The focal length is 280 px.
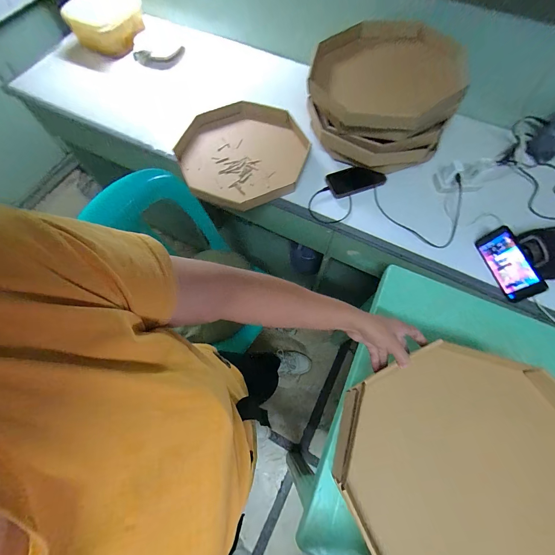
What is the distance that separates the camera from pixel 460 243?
2.332 ft

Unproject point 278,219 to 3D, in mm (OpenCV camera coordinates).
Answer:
(4, -172, 834)

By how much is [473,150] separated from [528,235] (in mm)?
410

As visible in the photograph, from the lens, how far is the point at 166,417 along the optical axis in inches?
8.13

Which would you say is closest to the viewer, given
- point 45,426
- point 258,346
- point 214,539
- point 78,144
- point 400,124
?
point 45,426

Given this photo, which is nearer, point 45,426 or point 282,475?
point 45,426

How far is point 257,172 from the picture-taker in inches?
30.85

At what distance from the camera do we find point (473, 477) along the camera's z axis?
579mm

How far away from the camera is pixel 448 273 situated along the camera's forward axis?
27.08 inches

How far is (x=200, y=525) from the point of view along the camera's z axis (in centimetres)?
21.1

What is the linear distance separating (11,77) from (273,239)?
1.590 m

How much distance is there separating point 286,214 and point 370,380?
498 millimetres

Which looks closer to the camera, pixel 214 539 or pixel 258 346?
pixel 214 539

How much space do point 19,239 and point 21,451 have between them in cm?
11.0

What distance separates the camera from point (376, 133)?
2.201ft

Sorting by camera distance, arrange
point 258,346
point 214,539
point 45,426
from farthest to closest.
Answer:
point 258,346 > point 214,539 > point 45,426

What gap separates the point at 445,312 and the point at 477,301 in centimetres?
7.5

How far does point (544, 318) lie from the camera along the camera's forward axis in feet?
2.063

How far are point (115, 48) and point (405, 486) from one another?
1.777m

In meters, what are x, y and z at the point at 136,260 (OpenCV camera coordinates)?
(-0.116, -0.014, 0.232)

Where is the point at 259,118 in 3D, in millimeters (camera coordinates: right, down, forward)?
(-55, -495, 877)

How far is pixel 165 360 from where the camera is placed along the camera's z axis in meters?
0.221

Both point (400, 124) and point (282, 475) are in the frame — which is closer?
point (400, 124)
